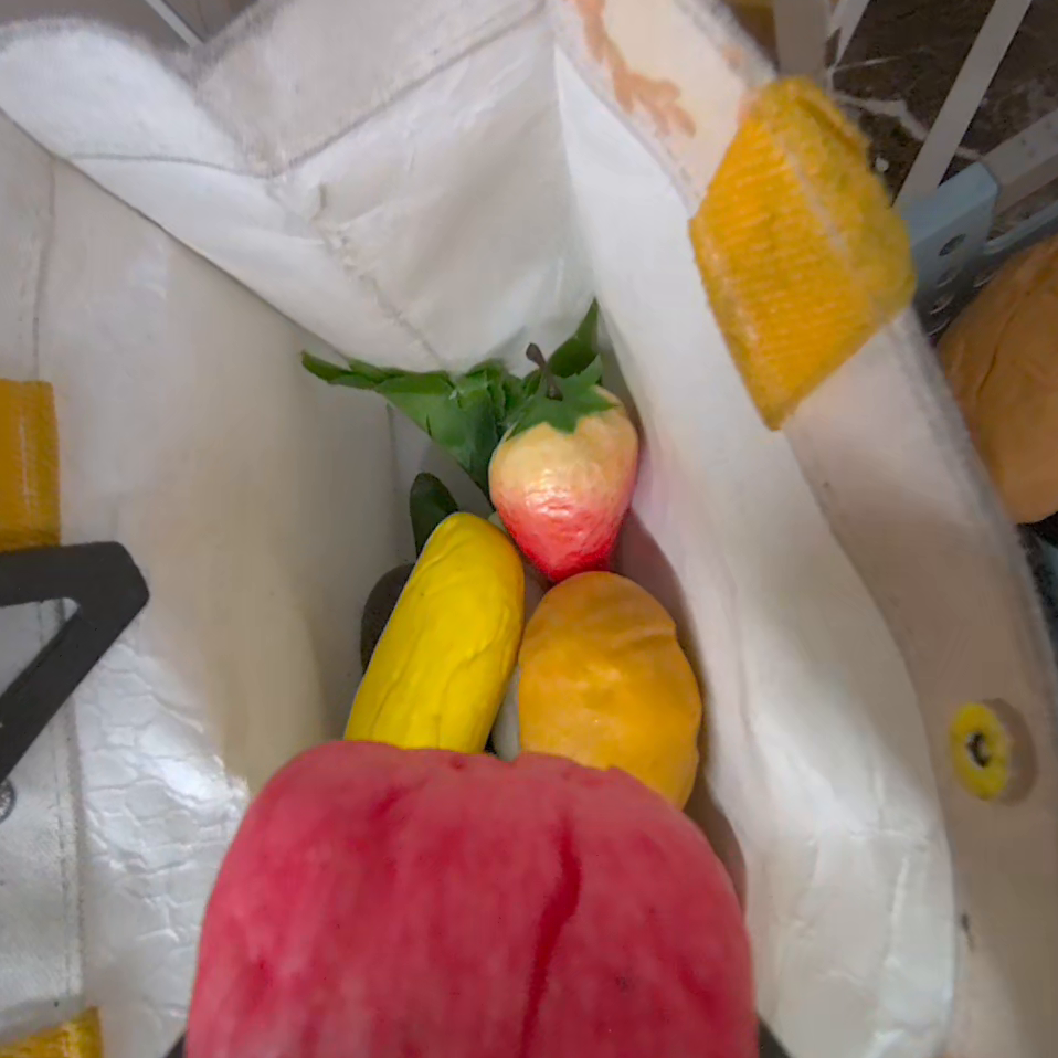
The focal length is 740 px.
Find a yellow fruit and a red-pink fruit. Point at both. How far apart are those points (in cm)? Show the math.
Yellow fruit: at (613, 707), depth ≈ 23.3 cm
Red-pink fruit: at (473, 1047), depth ≈ 6.3 cm
Offset in the image plane ≈ 4.4 cm
Depth offset = 23.3 - 6.3 = 17.0 cm
Straight-line distance = sqrt(offset in the image plane^2 + depth offset^2) = sqrt(4.4^2 + 17.0^2) = 17.6 cm
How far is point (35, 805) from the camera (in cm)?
17.5
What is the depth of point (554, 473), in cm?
24.7
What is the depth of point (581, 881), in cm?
6.9
